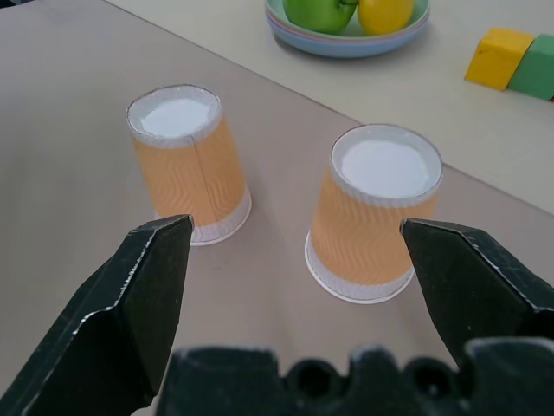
[INFO] the point at (86, 43) depth value: 43 centimeters
[INFO] farther target (the point at (361, 175), the point at (254, 309)): the point at (254, 309)
[INFO] lens-to-point at (497, 101) distance: 33 centimeters
[INFO] the point at (86, 43) to the point at (254, 309) straight line: 42 centimeters
